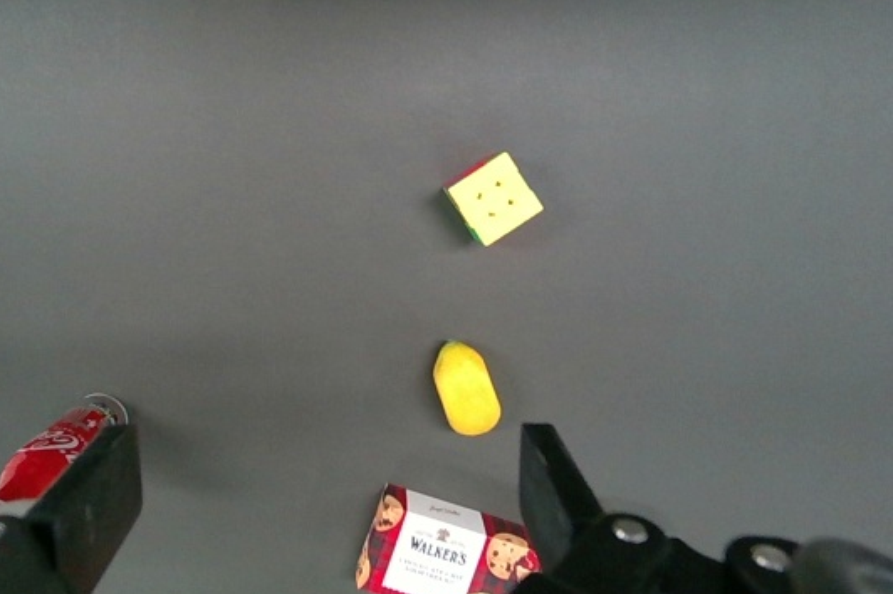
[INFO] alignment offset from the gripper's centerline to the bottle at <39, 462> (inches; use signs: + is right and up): -9.2, -6.8
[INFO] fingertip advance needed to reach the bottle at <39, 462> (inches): 11.9
